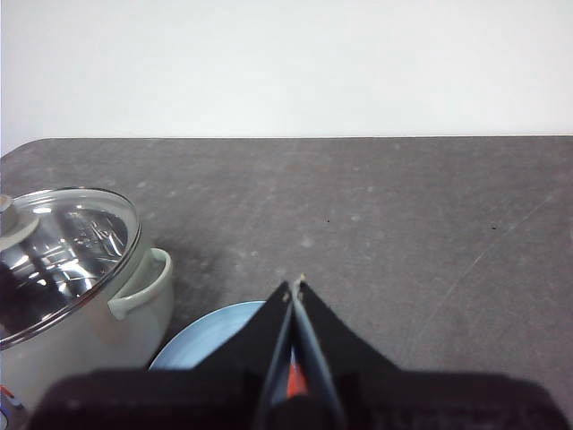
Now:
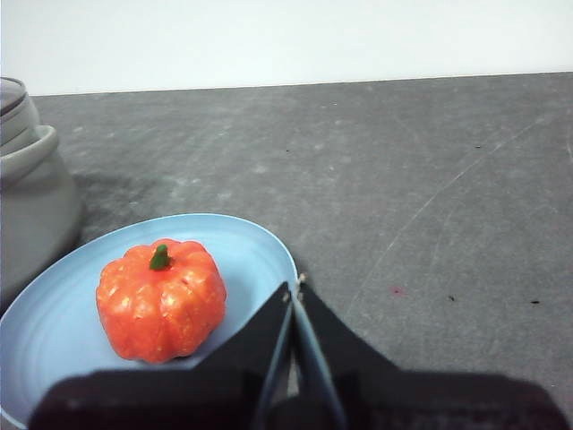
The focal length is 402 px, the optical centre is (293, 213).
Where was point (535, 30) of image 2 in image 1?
[550, 99]
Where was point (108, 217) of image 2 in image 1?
[188, 290]
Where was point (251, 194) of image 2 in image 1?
[302, 271]
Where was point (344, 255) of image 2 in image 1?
[384, 342]
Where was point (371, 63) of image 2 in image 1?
[398, 121]
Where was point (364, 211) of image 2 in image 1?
[398, 296]
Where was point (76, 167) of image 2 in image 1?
[149, 232]
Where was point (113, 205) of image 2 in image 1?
[190, 277]
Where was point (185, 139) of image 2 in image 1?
[238, 202]
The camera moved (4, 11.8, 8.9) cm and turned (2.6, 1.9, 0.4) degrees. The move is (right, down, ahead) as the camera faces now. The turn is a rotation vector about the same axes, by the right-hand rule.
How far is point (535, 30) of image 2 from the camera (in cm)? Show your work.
Same point in image 1: (550, 99)
Lens distortion: small
With the camera's turn undone = (550, 99) rotated by (-2.6, -1.9, -0.4) degrees = (528, 119)
Shift in y = 119 - 30 = 89 px
Pixels from centre = 119 - 213 = -94 px
Depth = (focal length * move down - pixels from centre * move ahead) / shift = (402 * 11.8 - (-94) * 8.9) / 89 = (4743.6 - (-836.6)) / 89 = 5580.2 / 89 = 62.7 cm
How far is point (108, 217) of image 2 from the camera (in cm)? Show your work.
Same point in image 1: (188, 290)
Lens distortion: small
With the camera's turn undone = (188, 290) rotated by (-2.6, -1.9, -0.4) degrees = (173, 311)
Shift in y = 311 - 217 = 94 px
Pixels from centre = 311 - 213 = 98 px
Depth = (focal length * move down - pixels from centre * move ahead) / shift = (402 * 11.8 - 98 * 8.9) / 94 = (4743.6 - 872.2) / 94 = 3871.4 / 94 = 41.2 cm
